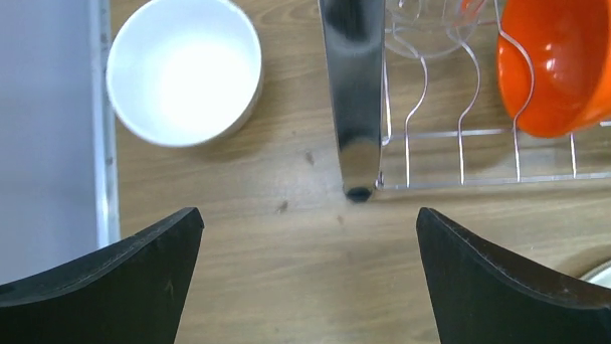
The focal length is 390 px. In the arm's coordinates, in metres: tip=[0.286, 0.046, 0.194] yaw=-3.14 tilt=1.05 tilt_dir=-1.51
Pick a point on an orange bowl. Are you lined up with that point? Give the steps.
Orange bowl: at (573, 12)
Spot straight below the gripper: (336, 227)
Offset right in the image ≈ 0.156 m
Offset up in the image ≈ 0.132 m
Image right, in the arm's axes = (cos(yaw), sin(yaw)) = (cos(-3.14), sin(-3.14)) = (-1.000, -0.002)
Image up, in the arm's axes = (-sin(yaw), cos(yaw)) = (0.002, -1.000)
Move = offset right × image right + offset up × image up = 0.156 × (-1.000, -0.002) + 0.132 × (0.002, -1.000) = (-0.156, -0.132) m
Target = tip + move = (0.286, 0.046) + (-0.156, -0.132) = (0.130, -0.086) m
Length of the move = √((-0.156)² + (-0.132)²) = 0.204 m
Lined up (within 0.02 m)? 0.204 ≥ 0.02, so no
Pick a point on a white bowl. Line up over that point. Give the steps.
White bowl: at (184, 62)
Spot straight below the gripper: (336, 227)
Offset right in the image ≈ -0.125 m
Offset up in the image ≈ 0.135 m
Image right, in the arm's axes = (cos(yaw), sin(yaw)) = (cos(-3.14), sin(-3.14)) = (-1.000, -0.002)
Image up, in the arm's axes = (-sin(yaw), cos(yaw)) = (0.002, -1.000)
Move = offset right × image right + offset up × image up = -0.125 × (-1.000, -0.002) + 0.135 × (0.002, -1.000) = (0.125, -0.135) m
Target = tip + move = (0.286, 0.046) + (0.125, -0.135) = (0.411, -0.089) m
Length of the move = √(0.125² + (-0.135)²) = 0.184 m
Lined up before the move (within 0.02 m)? 0.184 ≥ 0.02, so no
